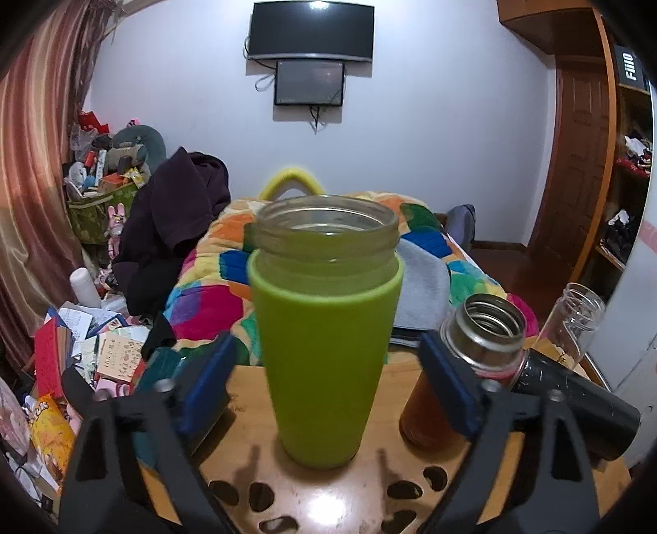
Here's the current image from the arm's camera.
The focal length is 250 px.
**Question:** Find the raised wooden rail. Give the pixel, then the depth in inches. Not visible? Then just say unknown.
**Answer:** unknown

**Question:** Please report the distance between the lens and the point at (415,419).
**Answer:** Maybe 6.1in.

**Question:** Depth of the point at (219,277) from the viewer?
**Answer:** 20.4in, roughly.

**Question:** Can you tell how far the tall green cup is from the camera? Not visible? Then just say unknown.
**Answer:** Maybe 3.4in.

